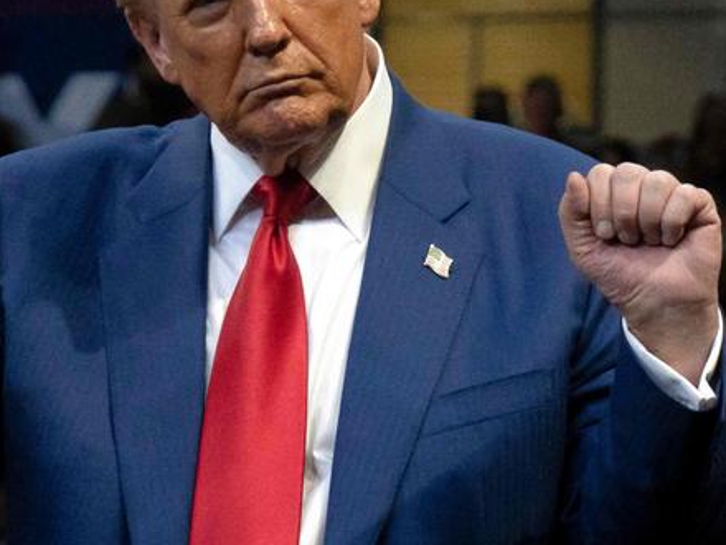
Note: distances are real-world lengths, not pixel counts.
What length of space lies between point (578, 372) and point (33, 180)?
21.1 inches

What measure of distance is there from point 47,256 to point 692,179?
9.48 metres

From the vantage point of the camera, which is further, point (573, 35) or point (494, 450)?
point (573, 35)

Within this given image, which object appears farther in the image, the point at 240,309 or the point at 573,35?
the point at 573,35

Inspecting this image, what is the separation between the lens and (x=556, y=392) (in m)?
2.54

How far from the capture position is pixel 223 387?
2.52 meters

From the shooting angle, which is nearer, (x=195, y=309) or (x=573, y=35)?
(x=195, y=309)

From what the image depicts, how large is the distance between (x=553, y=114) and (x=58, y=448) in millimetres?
10415

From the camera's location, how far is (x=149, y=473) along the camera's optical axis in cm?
251

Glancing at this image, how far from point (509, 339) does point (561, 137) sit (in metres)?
10.1

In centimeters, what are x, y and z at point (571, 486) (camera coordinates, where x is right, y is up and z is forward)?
(17, -18, 254)

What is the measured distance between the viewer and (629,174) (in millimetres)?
2450

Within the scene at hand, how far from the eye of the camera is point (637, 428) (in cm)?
241

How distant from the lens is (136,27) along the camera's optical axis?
2.67 metres

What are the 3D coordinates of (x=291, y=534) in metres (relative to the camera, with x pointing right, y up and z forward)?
(-0.06, -0.21, 2.45)

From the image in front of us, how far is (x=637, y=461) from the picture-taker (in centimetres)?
241

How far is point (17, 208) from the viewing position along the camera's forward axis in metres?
2.73

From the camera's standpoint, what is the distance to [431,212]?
262 centimetres

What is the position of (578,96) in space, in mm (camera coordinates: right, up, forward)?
(1036, 845, 14774)

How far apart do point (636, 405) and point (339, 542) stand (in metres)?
0.26

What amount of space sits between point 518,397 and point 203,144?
0.39m
